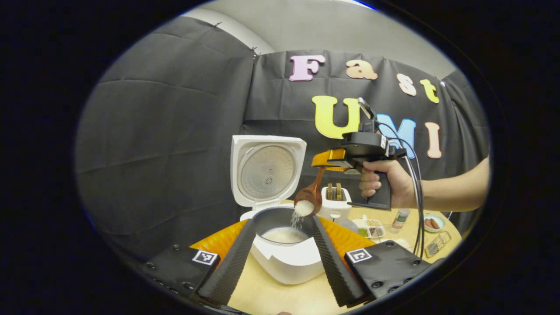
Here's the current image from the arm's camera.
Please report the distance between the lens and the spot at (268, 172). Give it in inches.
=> 17.9
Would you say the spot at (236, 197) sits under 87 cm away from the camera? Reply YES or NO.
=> YES.
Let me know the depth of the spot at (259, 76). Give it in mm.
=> 1016
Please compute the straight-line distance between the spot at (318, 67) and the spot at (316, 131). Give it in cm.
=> 63.4
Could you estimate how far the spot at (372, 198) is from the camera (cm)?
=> 18.5
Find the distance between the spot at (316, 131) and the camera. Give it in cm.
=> 91.4
